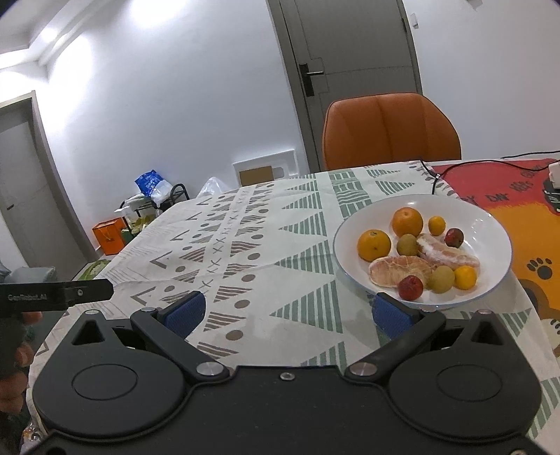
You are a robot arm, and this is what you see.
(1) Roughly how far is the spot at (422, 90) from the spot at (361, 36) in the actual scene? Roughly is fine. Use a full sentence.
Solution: The direct distance between the spot at (422, 90) and the spot at (361, 36) works out to 0.55 meters.
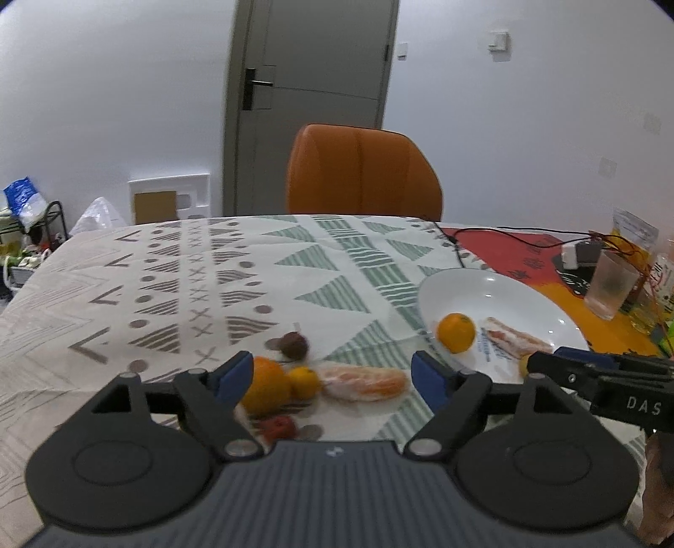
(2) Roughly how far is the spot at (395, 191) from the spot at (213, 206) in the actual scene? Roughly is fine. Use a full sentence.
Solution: The direct distance between the spot at (395, 191) and the spot at (213, 206) works out to 1.12 meters.
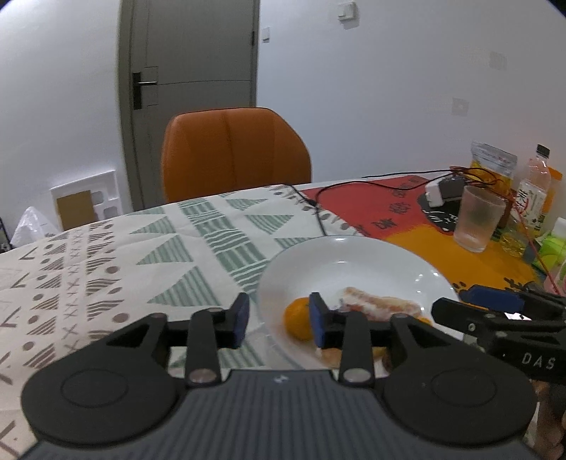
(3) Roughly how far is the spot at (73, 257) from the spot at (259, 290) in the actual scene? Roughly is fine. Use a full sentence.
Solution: The direct distance between the spot at (73, 257) and the spot at (259, 290) works out to 0.31 meters.
